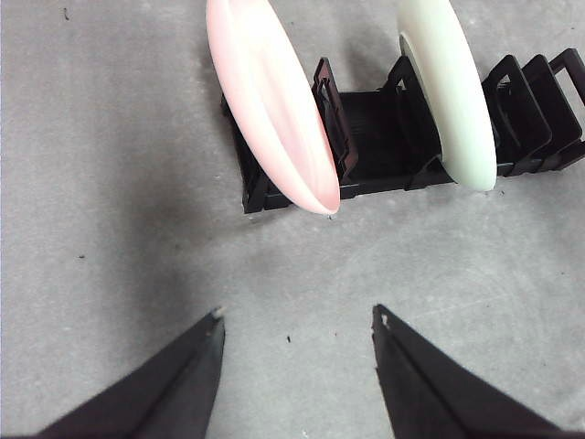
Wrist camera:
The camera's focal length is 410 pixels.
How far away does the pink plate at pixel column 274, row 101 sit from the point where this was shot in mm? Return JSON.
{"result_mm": 331}
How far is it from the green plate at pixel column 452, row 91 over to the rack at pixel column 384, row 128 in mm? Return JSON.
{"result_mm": 148}
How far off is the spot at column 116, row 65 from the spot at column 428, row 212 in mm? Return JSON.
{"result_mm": 345}
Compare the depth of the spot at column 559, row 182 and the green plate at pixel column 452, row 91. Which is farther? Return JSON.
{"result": "spot at column 559, row 182"}
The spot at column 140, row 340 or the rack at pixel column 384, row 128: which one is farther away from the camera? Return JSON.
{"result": "rack at pixel column 384, row 128"}
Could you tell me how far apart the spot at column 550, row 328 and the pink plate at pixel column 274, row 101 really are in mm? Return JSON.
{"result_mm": 357}
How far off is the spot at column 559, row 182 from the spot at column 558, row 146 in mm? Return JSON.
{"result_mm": 68}
